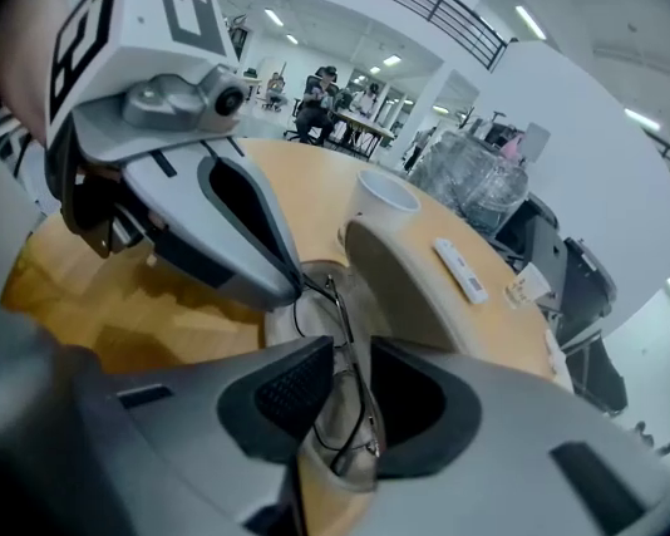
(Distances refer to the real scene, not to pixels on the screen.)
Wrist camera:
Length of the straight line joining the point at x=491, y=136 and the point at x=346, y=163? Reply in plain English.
Estimated: 126.2 cm.

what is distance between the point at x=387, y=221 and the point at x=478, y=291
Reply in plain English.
My estimate is 21.6 cm.

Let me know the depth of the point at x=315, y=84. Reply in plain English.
I'd estimate 183.7 cm.

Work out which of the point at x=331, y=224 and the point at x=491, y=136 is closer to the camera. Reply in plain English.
The point at x=331, y=224 is nearer.

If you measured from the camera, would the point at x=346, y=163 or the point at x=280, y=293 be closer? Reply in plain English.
The point at x=280, y=293 is the nearer one.

